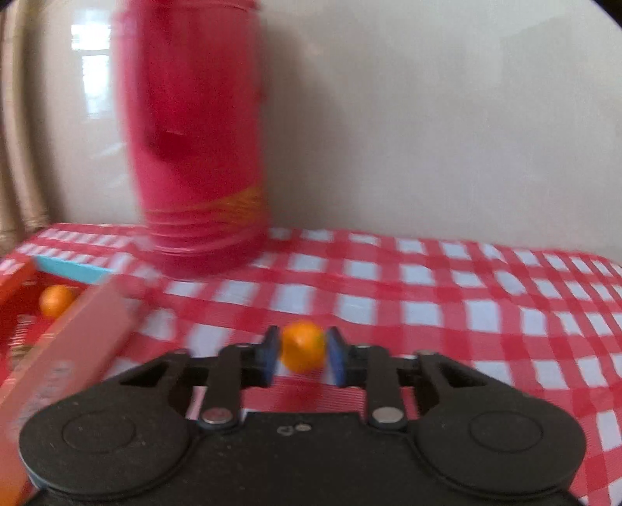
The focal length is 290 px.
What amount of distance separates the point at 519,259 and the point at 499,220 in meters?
0.065

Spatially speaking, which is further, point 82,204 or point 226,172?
point 82,204

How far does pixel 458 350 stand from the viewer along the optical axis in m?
0.198

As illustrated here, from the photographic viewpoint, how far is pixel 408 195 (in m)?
0.354

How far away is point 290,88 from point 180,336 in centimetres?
30.8

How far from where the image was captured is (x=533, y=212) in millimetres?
312

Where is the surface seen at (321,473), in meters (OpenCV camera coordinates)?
(0.003, 0.038, 0.043)

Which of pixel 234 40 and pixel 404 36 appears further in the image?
pixel 404 36

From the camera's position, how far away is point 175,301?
264mm

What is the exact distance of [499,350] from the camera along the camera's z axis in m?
0.191

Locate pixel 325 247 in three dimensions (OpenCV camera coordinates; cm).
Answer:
(2.5, -2.0, 34.0)

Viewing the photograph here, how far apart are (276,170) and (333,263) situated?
0.519 feet

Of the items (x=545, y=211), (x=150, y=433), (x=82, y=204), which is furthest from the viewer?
(x=82, y=204)

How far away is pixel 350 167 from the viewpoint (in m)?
0.354

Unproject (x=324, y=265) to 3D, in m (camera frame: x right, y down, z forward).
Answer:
(0.021, 0.000, 0.308)

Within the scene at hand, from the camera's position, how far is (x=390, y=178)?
1.144ft

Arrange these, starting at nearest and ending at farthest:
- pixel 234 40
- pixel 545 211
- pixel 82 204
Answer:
pixel 234 40, pixel 545 211, pixel 82 204

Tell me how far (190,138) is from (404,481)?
0.862 ft

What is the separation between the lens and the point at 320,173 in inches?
14.43

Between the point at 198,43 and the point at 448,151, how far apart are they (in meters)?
0.304

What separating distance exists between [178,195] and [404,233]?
0.288 meters

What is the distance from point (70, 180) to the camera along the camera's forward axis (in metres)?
0.468
